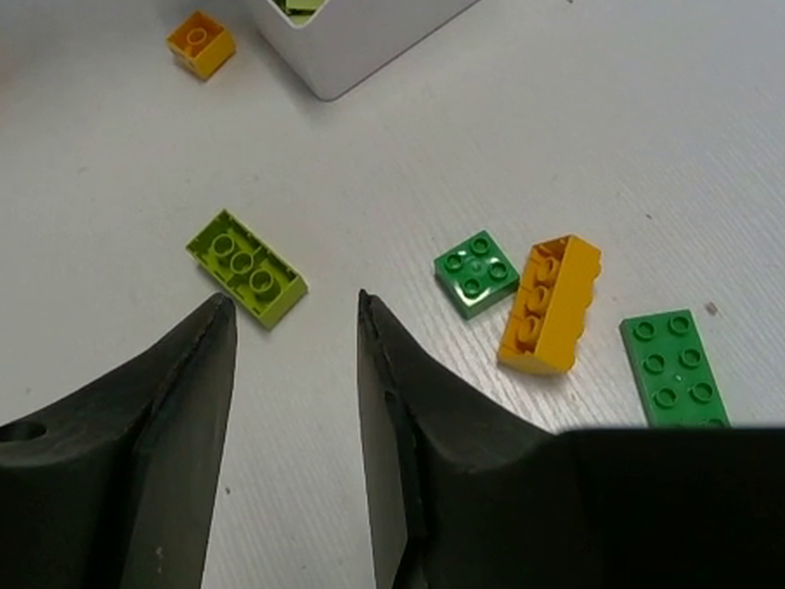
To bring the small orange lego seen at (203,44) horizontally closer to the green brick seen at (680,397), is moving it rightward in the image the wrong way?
No.
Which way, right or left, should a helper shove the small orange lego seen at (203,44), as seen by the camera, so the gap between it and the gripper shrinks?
Right.
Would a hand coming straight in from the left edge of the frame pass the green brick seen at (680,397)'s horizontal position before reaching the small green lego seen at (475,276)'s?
No.
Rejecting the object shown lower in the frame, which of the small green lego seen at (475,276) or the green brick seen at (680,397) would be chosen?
The small green lego.
